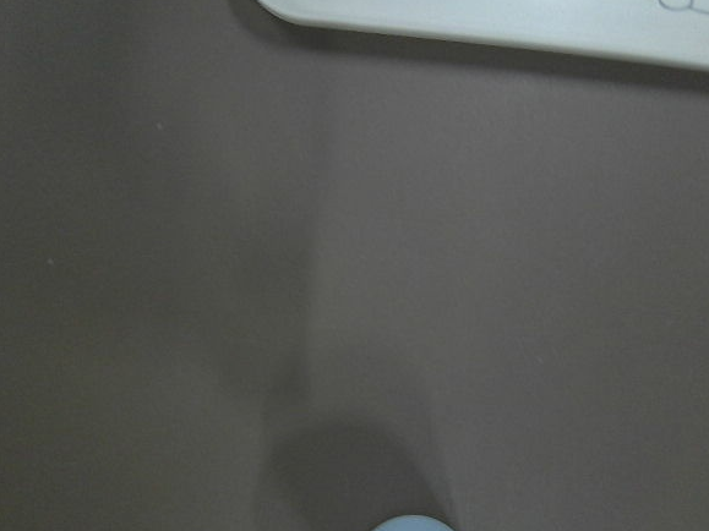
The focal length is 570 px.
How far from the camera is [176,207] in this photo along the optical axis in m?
0.269

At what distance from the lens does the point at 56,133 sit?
267 mm

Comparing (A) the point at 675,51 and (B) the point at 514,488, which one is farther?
(A) the point at 675,51

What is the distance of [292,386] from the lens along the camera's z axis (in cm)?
26.6

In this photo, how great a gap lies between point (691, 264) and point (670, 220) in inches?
0.98

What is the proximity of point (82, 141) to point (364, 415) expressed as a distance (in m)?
0.183

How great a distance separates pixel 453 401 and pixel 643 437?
0.098 meters

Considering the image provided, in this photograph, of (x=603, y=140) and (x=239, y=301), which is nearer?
(x=239, y=301)

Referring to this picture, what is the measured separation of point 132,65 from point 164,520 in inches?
8.31

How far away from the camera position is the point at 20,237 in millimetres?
262

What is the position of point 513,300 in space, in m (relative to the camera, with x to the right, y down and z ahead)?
(0.078, 0.017, 0.278)

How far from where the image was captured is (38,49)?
270mm

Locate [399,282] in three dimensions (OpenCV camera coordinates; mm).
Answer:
(22, 8, 274)

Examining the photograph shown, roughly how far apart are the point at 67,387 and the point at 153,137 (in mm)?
121

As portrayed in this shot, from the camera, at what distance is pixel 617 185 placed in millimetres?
287

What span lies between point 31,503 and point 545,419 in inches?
9.39

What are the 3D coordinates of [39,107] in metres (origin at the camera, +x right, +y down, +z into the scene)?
(-0.146, -0.074, 0.268)

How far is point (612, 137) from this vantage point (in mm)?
289

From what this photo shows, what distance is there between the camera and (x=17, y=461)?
25.4cm

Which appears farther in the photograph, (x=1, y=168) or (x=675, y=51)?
(x=675, y=51)

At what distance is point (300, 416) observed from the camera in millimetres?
265
